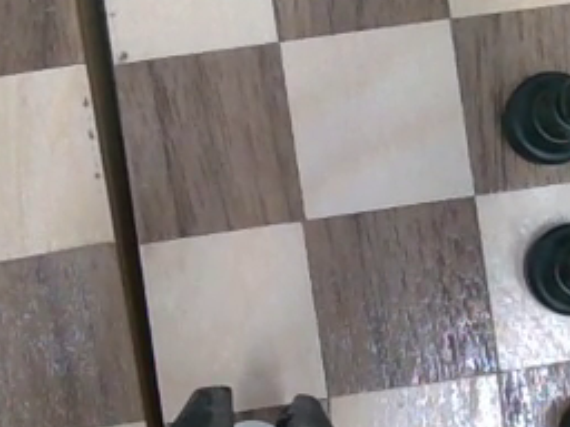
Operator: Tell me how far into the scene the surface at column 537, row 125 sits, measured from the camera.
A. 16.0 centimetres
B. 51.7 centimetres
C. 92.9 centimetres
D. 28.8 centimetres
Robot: A. 16.0 centimetres
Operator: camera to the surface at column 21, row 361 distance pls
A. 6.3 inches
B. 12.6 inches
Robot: A. 6.3 inches
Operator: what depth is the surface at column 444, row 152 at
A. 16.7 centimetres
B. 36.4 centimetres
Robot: A. 16.7 centimetres
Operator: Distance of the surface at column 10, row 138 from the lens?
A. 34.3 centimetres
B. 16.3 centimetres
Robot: B. 16.3 centimetres
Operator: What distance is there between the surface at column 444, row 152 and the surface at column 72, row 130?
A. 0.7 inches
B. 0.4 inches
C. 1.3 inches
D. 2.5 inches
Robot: D. 2.5 inches
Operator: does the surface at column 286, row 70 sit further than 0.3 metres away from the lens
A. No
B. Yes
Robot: A. No
